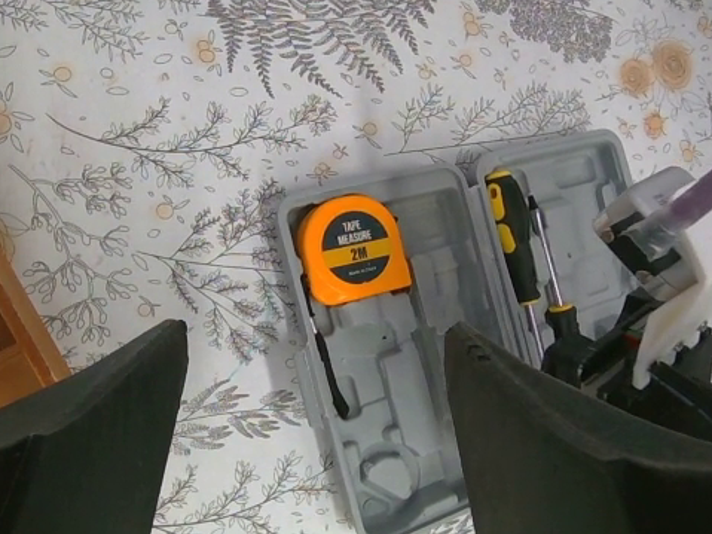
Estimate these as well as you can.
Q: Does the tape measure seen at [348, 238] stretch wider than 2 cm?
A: yep
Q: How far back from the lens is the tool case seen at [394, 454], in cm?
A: ~33.3 cm
